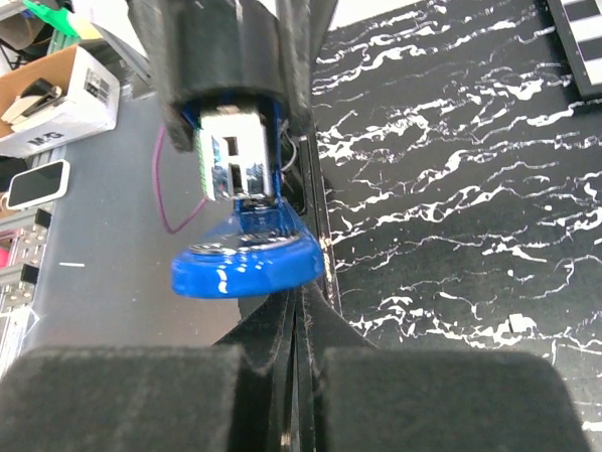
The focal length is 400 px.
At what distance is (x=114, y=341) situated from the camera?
57.1 cm

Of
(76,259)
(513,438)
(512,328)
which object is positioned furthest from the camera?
(76,259)

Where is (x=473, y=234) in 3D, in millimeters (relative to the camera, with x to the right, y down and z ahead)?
(204, 10, 466)

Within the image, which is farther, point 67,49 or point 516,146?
point 67,49

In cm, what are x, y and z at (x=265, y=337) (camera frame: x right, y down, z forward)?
(-0.7, 2.3, 8.2)

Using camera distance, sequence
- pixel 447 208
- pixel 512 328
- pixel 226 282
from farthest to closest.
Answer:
pixel 447 208, pixel 512 328, pixel 226 282

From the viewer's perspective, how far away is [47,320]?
631 mm

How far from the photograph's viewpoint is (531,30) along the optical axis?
554mm

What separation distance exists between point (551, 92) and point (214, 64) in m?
0.56

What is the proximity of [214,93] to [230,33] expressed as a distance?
0.01 meters

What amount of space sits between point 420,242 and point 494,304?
0.11 m

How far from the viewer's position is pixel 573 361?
1.262 feet

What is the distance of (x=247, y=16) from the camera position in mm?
86

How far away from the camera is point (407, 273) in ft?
1.55

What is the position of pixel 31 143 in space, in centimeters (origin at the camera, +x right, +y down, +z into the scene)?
(-52.1, -16.0, 75.6)

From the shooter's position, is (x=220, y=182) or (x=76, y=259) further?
(x=76, y=259)

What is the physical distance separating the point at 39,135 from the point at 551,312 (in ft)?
2.84

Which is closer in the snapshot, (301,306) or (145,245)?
(301,306)

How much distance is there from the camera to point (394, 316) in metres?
0.46

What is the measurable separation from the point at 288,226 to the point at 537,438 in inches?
3.33

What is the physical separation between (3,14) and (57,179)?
2.692ft

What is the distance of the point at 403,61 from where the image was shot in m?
0.60

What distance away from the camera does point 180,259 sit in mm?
89
